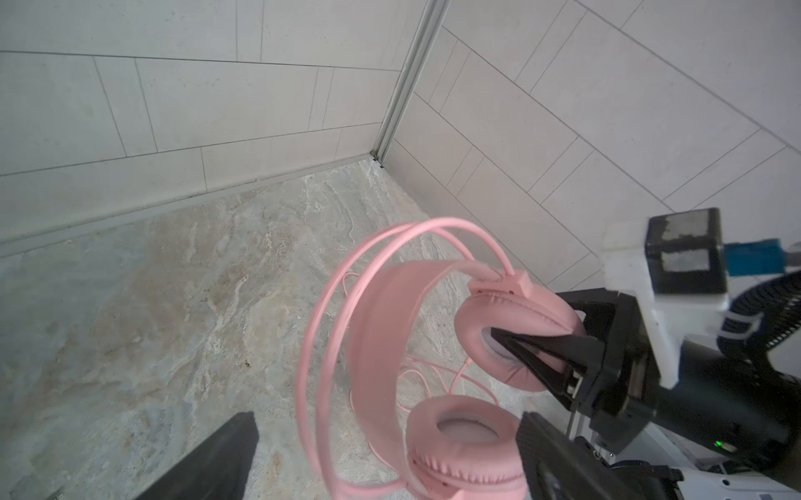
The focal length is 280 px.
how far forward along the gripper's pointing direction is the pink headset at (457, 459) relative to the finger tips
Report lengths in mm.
54 mm along the approach axis.
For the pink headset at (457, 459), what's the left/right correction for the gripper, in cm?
5.0 cm to the right or so.
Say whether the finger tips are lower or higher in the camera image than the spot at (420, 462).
In the camera image, the finger tips appear higher than the spot at (420, 462).
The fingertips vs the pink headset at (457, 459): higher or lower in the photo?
The fingertips are higher in the photo.
